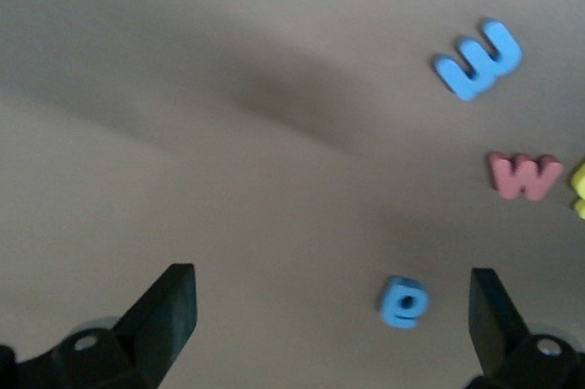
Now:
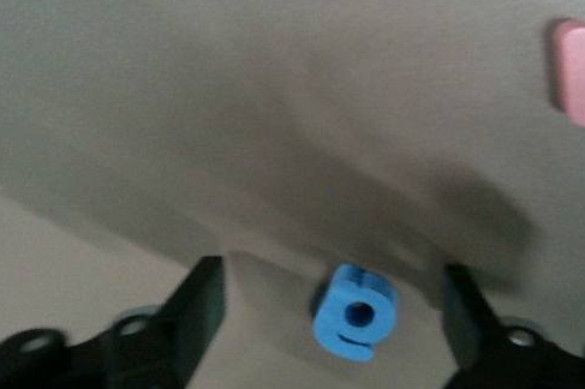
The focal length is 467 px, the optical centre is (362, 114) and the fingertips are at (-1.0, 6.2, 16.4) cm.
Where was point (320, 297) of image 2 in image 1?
[382, 295]
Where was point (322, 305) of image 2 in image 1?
[385, 298]
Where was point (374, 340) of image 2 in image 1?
[415, 315]
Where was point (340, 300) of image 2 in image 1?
[395, 295]
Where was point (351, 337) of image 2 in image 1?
[401, 315]
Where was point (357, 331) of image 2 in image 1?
[405, 311]
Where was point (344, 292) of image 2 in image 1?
[398, 290]
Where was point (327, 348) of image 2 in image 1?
[387, 322]
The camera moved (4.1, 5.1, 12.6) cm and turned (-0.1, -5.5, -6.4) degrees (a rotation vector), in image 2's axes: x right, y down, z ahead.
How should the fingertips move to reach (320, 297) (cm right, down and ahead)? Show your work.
In image 1: (382, 295)
Lens distortion: small
With the camera's turn undone = (382, 295) rotated by (0.1, 5.5, 6.4) degrees = (407, 299)
Parallax in x = 407 - 320 = 87 px
Pixels from centre = 407 - 362 = 45 px
Depth = (focal length * move right - pixels from centre * move ahead) / parallax = (467 * 4.1 - 45 * 12.6) / 87 = (1914.7 - 567) / 87 = 1347.7 / 87 = 15.5 cm
Right of the camera = (x - centre x) * depth / focal length = (320 - 362) * 15.5 / 467 = -1.4 cm
Down from the camera = (y - centre y) * depth / focal length = (297 - 114) * 15.5 / 467 = 6.1 cm
From the fingertips = (right, down, depth) - fingertips = (-1.4, 6.1, 15.5) - (-1.0, 6.2, 16.4) = (-0.4, -0.1, -0.9) cm
Between the fingers? yes
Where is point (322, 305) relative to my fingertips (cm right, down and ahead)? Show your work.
In image 1: (385, 298)
Lens distortion: small
With the camera's turn undone = (385, 298) rotated by (0.1, 5.5, 6.4) degrees = (409, 302)
Parallax in x = 409 - 322 = 87 px
Pixels from centre = 409 - 362 = 47 px
Depth = (focal length * move right - pixels from centre * move ahead) / parallax = (467 * 4.1 - 47 * 12.6) / 87 = (1914.7 - 592.2) / 87 = 1322.5 / 87 = 15.2 cm
Right of the camera = (x - centre x) * depth / focal length = (322 - 362) * 15.2 / 467 = -1.3 cm
Down from the camera = (y - centre y) * depth / focal length = (305 - 114) * 15.2 / 467 = 6.2 cm
From the fingertips = (right, down, depth) - fingertips = (-1.3, 6.2, 15.2) - (-1.0, 6.2, 16.4) = (-0.3, 0.0, -1.2) cm
Between the fingers? yes
